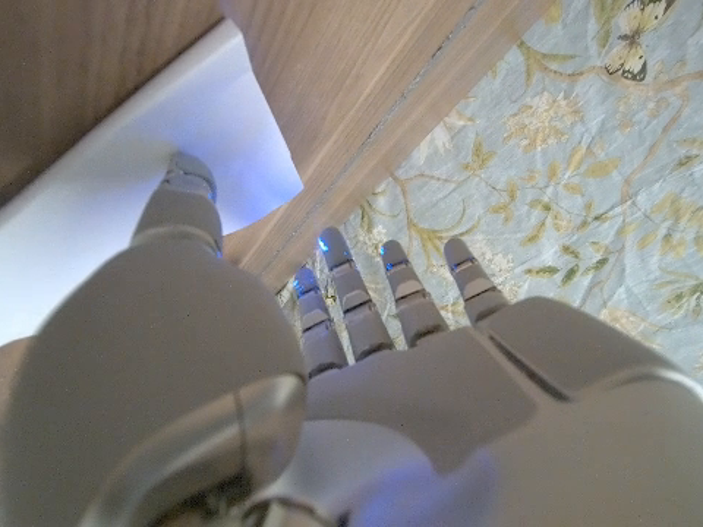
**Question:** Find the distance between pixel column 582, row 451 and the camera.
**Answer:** Close to 49 millimeters.

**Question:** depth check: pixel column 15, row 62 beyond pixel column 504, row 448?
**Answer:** yes

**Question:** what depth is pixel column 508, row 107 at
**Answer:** Close to 472 millimeters.

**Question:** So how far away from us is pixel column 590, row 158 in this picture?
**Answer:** Looks like 450 millimeters.

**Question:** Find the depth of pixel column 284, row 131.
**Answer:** About 184 millimeters.

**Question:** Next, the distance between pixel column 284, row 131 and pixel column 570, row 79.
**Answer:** Estimated: 431 millimeters.

